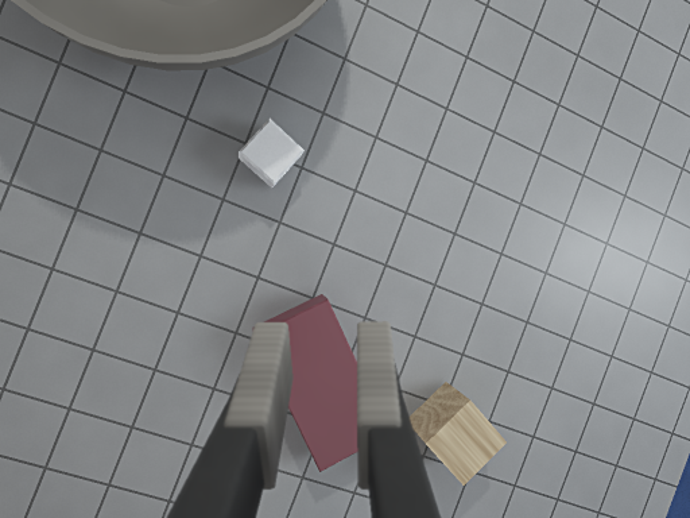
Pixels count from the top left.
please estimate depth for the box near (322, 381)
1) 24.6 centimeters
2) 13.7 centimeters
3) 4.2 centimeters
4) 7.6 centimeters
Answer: 1) 24.6 centimeters
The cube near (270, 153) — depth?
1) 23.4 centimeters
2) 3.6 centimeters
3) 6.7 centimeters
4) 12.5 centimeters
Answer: 1) 23.4 centimeters
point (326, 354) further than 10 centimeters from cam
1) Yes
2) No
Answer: 1) Yes
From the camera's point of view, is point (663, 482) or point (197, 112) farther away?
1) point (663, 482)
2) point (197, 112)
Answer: 1) point (663, 482)
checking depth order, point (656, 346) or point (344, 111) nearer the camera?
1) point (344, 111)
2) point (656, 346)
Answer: 1) point (344, 111)
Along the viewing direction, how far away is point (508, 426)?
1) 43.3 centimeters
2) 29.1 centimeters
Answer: 2) 29.1 centimeters
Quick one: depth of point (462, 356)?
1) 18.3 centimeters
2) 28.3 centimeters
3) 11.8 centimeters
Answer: 2) 28.3 centimeters
